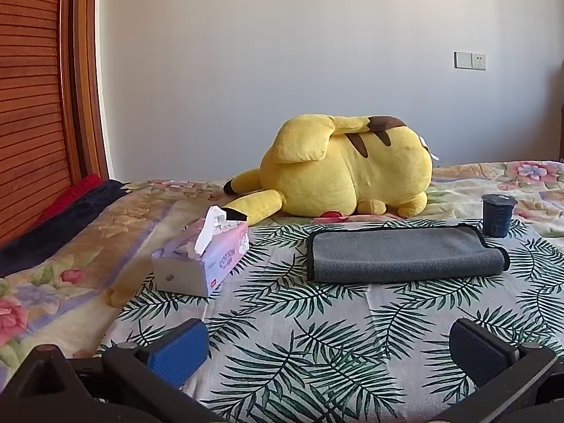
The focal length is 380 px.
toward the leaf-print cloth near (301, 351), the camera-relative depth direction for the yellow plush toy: closer
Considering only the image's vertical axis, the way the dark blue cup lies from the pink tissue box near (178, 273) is up.
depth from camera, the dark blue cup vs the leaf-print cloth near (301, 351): farther
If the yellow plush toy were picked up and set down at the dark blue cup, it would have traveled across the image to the right.
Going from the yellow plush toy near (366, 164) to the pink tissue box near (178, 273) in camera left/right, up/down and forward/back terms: 28.0 cm left, 20.6 cm down and 33.8 cm back.
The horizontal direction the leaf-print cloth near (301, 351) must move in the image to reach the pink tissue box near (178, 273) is left.
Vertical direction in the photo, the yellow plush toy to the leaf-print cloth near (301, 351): down.
